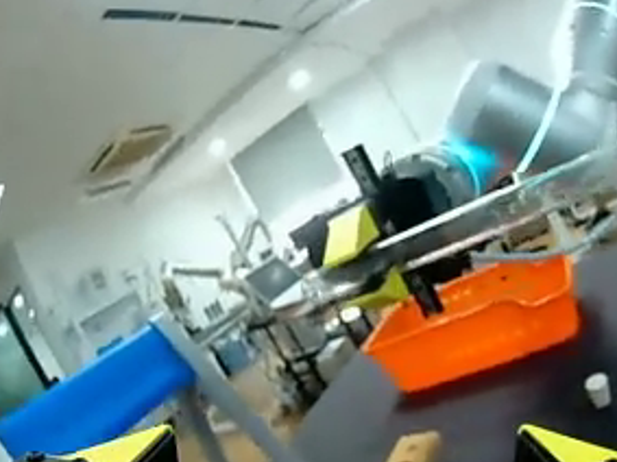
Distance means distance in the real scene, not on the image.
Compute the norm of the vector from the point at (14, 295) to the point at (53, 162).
Around 8.3 feet.
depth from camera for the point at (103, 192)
Around 15.5 feet.
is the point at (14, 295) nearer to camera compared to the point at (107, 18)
No.
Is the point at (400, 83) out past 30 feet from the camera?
No.
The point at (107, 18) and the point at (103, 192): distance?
Around 9.2 feet.
